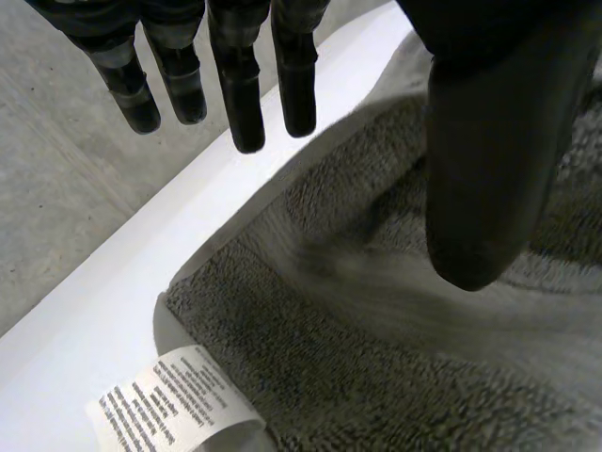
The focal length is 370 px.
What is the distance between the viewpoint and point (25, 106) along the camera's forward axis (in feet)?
1.534

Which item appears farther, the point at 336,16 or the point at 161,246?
the point at 336,16

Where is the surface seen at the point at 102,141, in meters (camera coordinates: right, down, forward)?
(-0.287, -0.126, 0.529)

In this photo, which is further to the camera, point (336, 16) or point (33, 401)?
point (336, 16)

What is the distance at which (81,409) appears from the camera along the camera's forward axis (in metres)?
0.222

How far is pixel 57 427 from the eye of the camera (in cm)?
21.9

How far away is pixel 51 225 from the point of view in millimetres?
488

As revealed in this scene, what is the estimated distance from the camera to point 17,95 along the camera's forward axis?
46.1 cm

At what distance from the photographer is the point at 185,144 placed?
0.614 meters

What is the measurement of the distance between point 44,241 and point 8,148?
123 mm

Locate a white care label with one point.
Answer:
[180, 412]

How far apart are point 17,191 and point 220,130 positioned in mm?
317

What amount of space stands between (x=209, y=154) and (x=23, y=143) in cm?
24.1

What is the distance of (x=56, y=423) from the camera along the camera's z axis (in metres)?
0.223

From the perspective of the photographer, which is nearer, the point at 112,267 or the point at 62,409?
the point at 62,409

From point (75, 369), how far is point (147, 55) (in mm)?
484

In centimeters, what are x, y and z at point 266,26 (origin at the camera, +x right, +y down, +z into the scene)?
(-6.9, -39.9, 72.3)

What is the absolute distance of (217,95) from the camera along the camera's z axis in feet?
2.138
